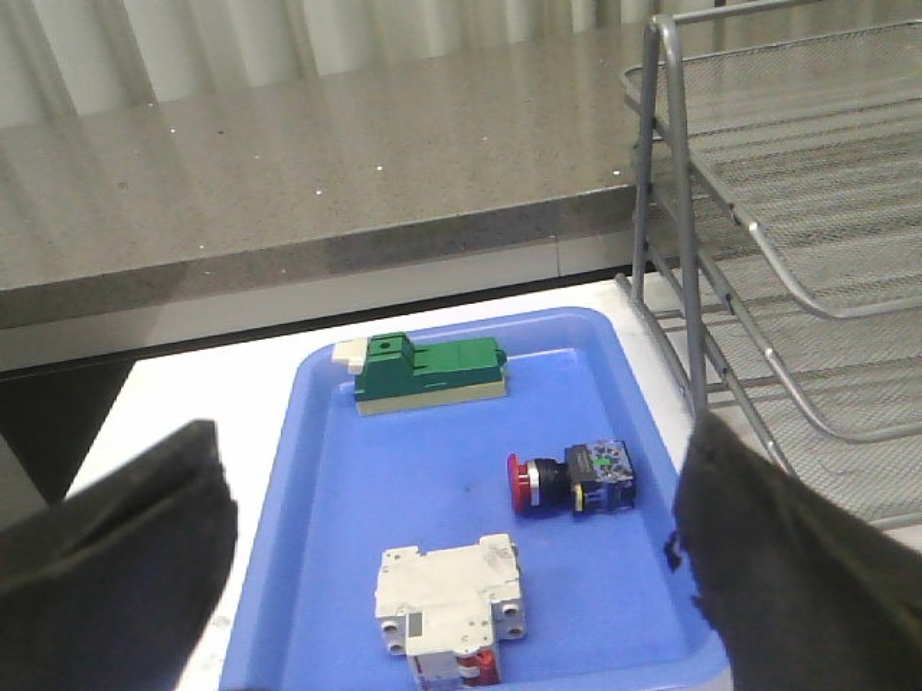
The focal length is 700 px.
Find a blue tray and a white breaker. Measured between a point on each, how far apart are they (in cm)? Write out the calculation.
Blue tray: pixel (363, 485), depth ~ 49.5 cm
White breaker: pixel (447, 603), depth ~ 36.5 cm
Offset across the image ~ 6.8 cm
Depth offset = 49.5 - 36.5 = 13.0 cm
Straight-line distance = sqrt(offset across the image**2 + depth offset**2) = sqrt(6.8**2 + 13.0**2) = 14.7 cm
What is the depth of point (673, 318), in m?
0.592
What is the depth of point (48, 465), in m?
0.710
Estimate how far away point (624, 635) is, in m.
0.374
